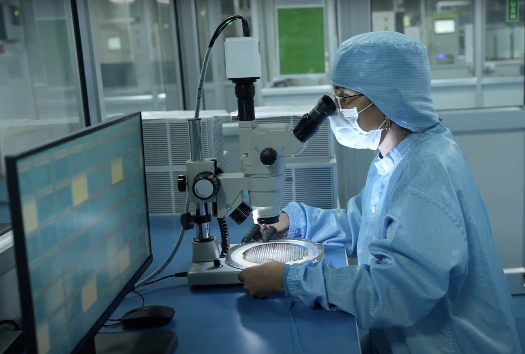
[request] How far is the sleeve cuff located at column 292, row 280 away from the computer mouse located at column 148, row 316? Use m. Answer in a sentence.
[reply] The estimated distance from the computer mouse located at column 148, row 316 to the sleeve cuff located at column 292, row 280 is 0.28 m.
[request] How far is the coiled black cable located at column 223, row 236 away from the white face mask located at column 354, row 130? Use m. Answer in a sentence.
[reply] The estimated distance from the white face mask located at column 354, row 130 to the coiled black cable located at column 223, row 236 is 0.37 m.
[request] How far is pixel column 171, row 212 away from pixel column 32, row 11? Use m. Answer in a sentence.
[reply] The estimated distance from pixel column 32, row 11 to pixel column 171, row 212 is 0.64 m.
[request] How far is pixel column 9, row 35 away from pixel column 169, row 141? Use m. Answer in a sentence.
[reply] The estimated distance from pixel column 169, row 141 to pixel column 9, row 35 is 0.49 m.
